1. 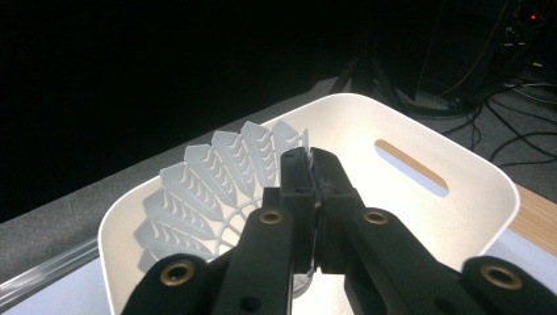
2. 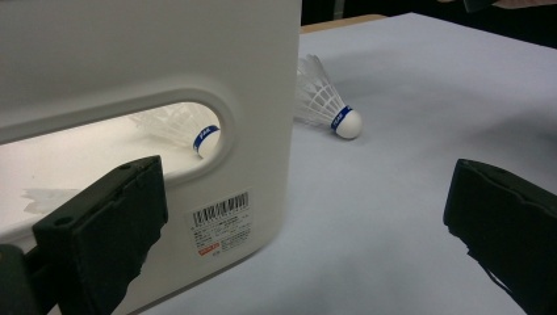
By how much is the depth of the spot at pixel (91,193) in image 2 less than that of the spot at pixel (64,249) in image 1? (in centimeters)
103 centimetres

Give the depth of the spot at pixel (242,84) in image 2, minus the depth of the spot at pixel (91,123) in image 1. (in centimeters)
-93 centimetres

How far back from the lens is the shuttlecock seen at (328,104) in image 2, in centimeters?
26 centimetres

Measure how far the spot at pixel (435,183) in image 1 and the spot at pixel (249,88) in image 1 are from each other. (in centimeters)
104 centimetres

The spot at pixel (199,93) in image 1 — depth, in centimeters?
119 centimetres

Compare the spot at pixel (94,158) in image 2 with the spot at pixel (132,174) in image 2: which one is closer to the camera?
The spot at pixel (132,174) in image 2

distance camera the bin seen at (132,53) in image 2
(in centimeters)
8 centimetres

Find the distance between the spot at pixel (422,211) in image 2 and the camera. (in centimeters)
20 centimetres

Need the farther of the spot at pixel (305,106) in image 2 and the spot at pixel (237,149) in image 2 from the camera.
The spot at pixel (305,106) in image 2

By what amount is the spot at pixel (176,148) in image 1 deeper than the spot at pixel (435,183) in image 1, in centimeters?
101 centimetres

